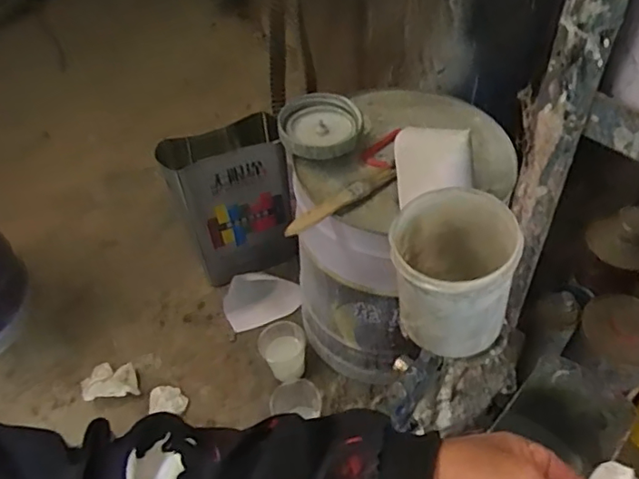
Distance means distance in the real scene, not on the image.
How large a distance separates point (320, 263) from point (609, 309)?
0.35m

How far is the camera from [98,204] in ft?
3.66

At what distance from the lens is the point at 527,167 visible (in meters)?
0.49

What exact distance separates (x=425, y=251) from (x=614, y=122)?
175mm

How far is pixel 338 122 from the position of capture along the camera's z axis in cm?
68.7

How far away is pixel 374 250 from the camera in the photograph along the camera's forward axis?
619 mm

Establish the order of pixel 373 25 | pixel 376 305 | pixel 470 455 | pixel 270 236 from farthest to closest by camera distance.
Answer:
pixel 270 236
pixel 373 25
pixel 376 305
pixel 470 455

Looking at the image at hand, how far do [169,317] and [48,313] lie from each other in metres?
0.20

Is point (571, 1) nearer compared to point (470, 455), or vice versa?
point (470, 455)

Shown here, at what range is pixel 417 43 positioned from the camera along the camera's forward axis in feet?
2.57

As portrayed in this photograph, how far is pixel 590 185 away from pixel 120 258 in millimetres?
914

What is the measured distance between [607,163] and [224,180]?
735 millimetres

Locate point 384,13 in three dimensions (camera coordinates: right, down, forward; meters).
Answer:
(0.092, -0.321, 0.803)

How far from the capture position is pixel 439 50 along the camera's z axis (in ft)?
2.51

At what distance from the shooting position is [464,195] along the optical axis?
0.44 meters

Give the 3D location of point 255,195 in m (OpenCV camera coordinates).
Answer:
(-0.103, -0.071, 0.914)

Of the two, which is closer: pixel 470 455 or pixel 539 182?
pixel 470 455

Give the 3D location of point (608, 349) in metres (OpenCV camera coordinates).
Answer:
(0.323, 0.123, 0.634)

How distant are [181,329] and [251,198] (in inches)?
9.93

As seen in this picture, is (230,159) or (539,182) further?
(230,159)

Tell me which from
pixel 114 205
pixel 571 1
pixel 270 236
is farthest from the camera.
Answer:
pixel 114 205

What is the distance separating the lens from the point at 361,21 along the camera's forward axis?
835 mm

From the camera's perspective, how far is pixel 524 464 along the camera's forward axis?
330 mm
